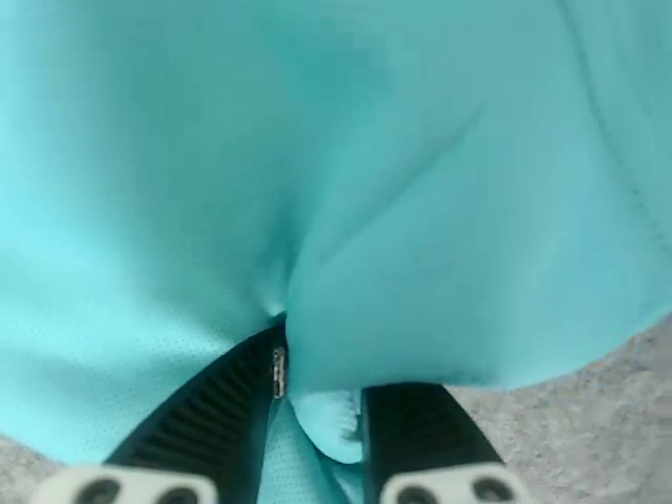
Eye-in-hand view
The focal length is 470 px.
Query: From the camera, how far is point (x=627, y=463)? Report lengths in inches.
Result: approx. 5.6 in
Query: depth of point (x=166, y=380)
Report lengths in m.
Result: approx. 0.128 m
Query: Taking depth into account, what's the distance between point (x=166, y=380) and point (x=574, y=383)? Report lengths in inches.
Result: approx. 4.3 in
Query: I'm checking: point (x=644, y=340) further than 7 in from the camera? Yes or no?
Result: no
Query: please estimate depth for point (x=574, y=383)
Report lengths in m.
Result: approx. 0.125 m
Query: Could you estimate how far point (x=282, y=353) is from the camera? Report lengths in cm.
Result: approx. 11.8 cm
